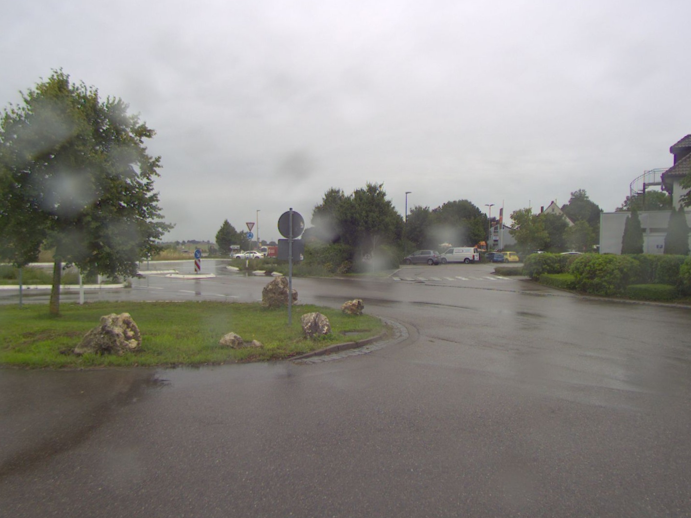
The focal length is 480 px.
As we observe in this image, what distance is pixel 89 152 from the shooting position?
12285 mm

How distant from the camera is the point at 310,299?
47.0 ft

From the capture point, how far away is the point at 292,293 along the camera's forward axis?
1443 cm

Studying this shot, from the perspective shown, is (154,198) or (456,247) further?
(456,247)

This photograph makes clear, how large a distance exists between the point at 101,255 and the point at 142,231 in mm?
1711

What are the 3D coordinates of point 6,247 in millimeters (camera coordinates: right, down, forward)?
(-8400, -274, 11169)

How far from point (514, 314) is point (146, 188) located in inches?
398

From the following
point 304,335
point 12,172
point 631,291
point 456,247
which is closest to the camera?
point 304,335

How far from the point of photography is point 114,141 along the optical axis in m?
12.3

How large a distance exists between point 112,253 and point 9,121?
3486 mm

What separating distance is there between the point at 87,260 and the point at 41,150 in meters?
2.63

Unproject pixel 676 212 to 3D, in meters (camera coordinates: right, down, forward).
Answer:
(18.81, -2.56, 28.98)

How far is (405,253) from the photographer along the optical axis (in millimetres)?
53187

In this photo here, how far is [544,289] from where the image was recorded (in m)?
21.3

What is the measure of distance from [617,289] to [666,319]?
370 inches

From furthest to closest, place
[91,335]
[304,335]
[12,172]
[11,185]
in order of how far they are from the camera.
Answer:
[12,172] > [11,185] > [304,335] > [91,335]

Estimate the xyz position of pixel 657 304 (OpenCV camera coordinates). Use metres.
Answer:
(11.71, 1.64, 19.14)

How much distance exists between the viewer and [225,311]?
13163 mm

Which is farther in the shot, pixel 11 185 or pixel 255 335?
pixel 11 185

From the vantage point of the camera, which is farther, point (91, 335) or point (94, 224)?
point (94, 224)

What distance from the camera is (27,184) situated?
10.0 metres

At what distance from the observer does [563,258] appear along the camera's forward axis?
26.8 meters

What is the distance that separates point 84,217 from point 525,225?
29254 mm
